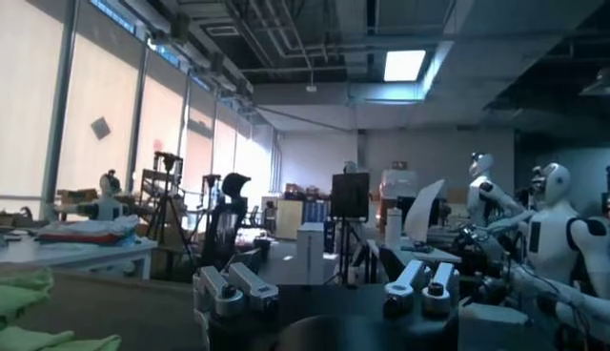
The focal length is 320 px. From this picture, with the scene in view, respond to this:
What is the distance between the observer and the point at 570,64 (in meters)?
5.412

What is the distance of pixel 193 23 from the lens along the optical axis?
205.57 inches

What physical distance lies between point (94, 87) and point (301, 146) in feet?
16.126

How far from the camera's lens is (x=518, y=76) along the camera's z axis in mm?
5425

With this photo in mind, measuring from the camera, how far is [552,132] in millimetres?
7455

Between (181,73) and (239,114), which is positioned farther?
(239,114)

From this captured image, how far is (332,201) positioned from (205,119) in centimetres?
547.1

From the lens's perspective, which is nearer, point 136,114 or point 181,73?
point 136,114

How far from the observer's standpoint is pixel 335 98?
23.219ft

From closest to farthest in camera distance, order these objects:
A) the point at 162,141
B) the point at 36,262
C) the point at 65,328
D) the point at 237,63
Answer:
1. the point at 65,328
2. the point at 36,262
3. the point at 162,141
4. the point at 237,63

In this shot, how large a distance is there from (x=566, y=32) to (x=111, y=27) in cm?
625.7

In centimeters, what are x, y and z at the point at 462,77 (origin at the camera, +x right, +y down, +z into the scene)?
(268.4, -176.9, 535.5)

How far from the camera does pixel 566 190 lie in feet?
5.292

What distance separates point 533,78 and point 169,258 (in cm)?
706.2

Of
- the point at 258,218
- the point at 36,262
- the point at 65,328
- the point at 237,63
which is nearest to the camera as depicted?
the point at 65,328

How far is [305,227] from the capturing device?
1.458m

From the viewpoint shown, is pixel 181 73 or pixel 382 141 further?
pixel 382 141

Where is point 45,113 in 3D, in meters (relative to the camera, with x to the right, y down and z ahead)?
(-3.218, -0.834, 3.825)

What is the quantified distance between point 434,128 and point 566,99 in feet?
8.722

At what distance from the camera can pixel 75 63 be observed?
4.145m

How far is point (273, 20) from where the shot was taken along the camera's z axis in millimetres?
4975

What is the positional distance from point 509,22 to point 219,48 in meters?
4.873

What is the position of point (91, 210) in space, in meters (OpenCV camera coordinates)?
(-1.926, 0.263, 2.779)
